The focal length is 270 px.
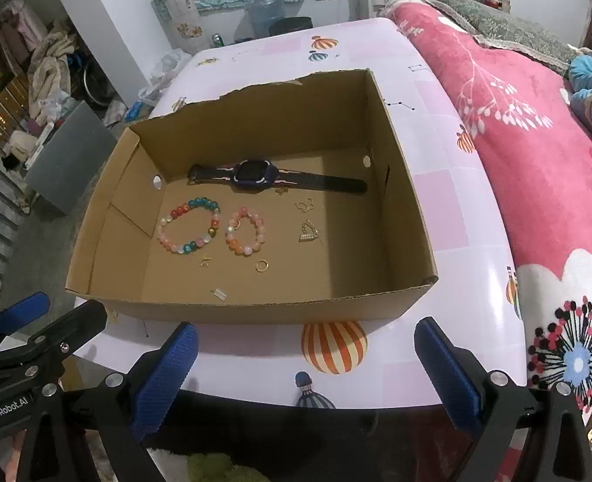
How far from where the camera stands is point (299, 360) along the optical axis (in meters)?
0.230

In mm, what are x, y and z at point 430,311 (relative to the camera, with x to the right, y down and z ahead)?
(123, 64, 219)

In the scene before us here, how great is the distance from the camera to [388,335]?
0.222m

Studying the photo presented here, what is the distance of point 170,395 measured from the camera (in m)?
0.078

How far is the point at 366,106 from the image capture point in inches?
10.31

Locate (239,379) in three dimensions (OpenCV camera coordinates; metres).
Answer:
(-0.056, 0.133, 0.232)

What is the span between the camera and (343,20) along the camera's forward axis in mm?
1460

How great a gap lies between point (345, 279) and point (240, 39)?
209.1cm

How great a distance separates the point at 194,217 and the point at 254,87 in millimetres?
172

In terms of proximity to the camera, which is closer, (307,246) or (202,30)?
(307,246)

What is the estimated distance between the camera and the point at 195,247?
297 millimetres

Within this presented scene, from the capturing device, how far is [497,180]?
249 millimetres

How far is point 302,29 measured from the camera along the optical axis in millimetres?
1239

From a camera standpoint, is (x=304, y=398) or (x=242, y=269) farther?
(x=242, y=269)

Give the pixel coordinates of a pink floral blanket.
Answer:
[547,187]

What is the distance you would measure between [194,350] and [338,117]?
27.1 cm

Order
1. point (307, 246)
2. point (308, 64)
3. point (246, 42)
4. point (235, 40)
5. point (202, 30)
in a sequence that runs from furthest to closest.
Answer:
point (235, 40)
point (202, 30)
point (246, 42)
point (308, 64)
point (307, 246)

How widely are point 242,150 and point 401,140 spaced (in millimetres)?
203
